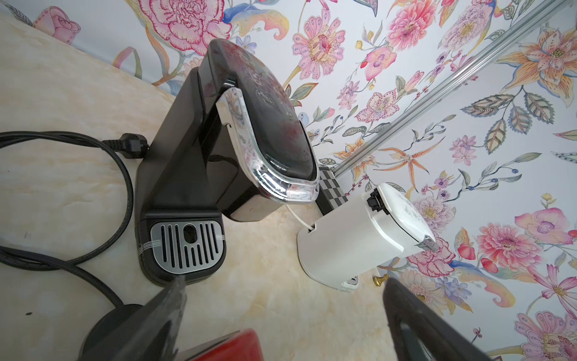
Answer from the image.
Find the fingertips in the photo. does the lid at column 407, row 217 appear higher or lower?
In the photo, the lid at column 407, row 217 appears higher than the fingertips.

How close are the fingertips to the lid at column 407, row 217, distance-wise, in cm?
34.3 cm from the fingertips.

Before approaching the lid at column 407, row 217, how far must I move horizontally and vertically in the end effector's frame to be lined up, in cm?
Move the gripper 21.7 cm right and 13.6 cm down.

